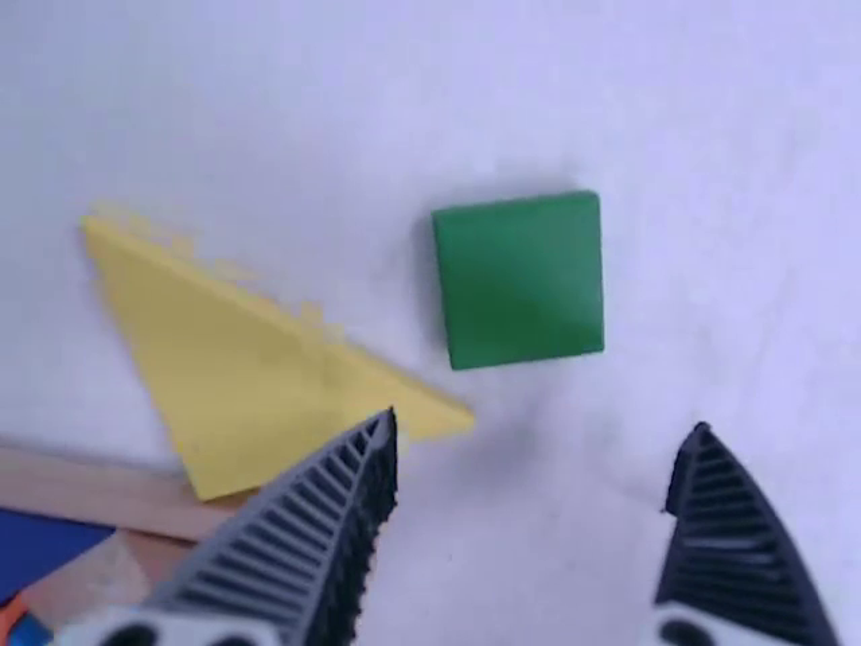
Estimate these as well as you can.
Panning which way, left or right, would be a mistake if you want the yellow triangle centred in the shot?
Answer: right
To centre the yellow triangle in view, should the wrist camera pan right or left?
Answer: left
Would the horizontal pixel coordinate of the centre be larger than that of the wooden tray near (81, 491)?
Answer: yes
